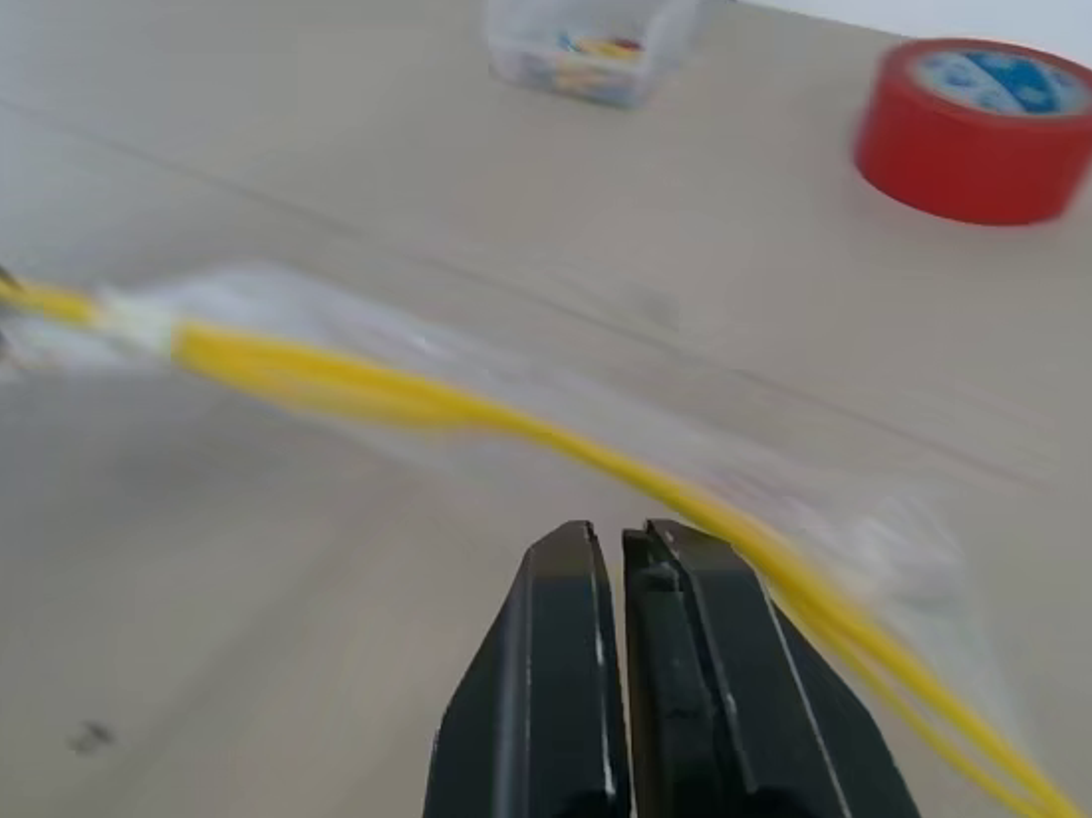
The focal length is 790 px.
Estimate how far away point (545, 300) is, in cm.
31.7
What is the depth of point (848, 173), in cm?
41.3
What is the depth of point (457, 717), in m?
0.065
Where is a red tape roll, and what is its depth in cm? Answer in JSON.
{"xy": [985, 128], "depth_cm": 36.7}
